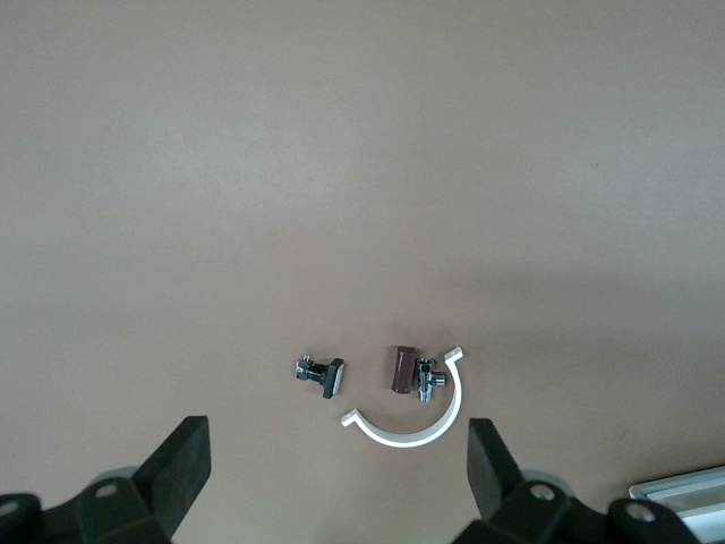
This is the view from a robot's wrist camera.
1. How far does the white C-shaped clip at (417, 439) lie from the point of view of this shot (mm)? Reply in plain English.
Seen from the camera, the white C-shaped clip at (417, 439) lies at a depth of 628 mm.
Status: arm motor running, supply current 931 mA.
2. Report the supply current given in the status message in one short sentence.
The supply current is 931 mA.
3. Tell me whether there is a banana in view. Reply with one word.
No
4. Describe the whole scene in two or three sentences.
A few small parts lie on a plain beige surface, including a white curved piece, a dark brown block and two dark pieces with shiny metallic-looking parts. Two black gripper fingers reach in from the bottom of the view. Part of a pale, tray-like object shows at the lower right edge.
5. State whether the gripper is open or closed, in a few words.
The gripper is open.
